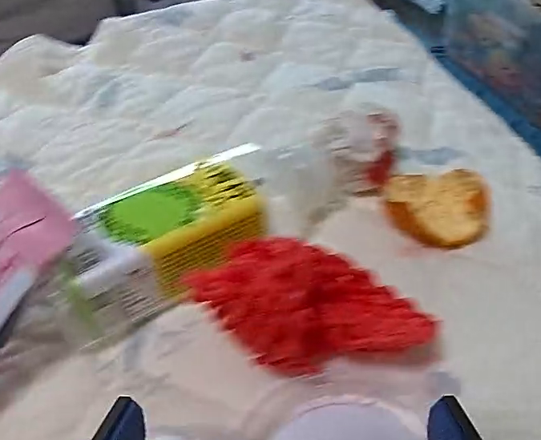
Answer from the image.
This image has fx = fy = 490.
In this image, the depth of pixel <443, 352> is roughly 0.220 m.
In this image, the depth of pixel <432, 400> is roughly 0.201 m.
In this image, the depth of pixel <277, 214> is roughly 0.286 m.
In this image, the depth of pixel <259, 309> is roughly 0.178 m.
